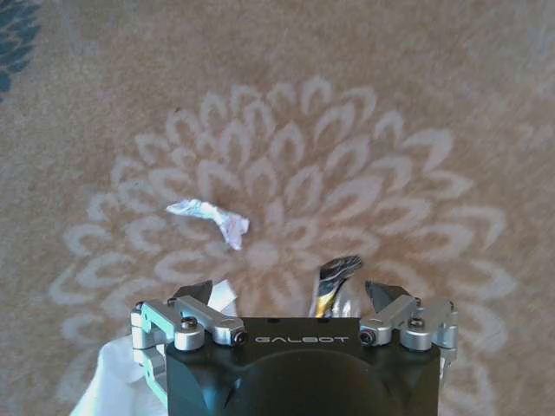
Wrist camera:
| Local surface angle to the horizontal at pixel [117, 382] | 53° |
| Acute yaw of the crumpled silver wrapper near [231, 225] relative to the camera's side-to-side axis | 29° |
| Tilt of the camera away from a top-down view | 23° |
